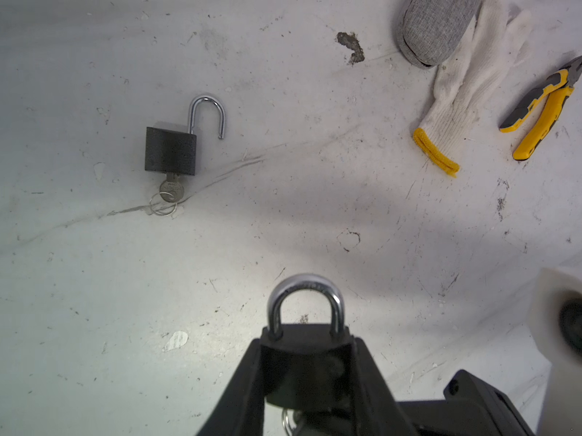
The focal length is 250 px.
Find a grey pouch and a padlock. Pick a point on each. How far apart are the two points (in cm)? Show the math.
Grey pouch: pixel (434, 21), depth ≈ 21.7 cm
Padlock: pixel (305, 351), depth ≈ 8.2 cm
Difference in the image plane ≈ 23.1 cm
Depth difference = 21.7 - 8.2 = 13.5 cm
Straight-line distance = √(difference in the image plane² + depth difference²) = √(23.1² + 13.5²) = 26.8 cm
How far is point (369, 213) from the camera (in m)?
0.24
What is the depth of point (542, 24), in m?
0.32
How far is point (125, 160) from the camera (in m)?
0.17
